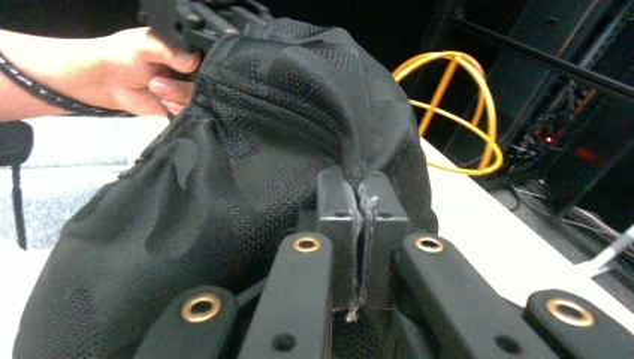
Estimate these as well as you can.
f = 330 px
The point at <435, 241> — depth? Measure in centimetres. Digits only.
7.4
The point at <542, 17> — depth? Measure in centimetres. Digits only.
129.6
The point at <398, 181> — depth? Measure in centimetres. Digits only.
13.1
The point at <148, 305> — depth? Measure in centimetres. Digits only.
8.7
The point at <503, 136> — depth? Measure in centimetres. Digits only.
150.6
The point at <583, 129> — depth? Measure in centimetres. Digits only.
173.2
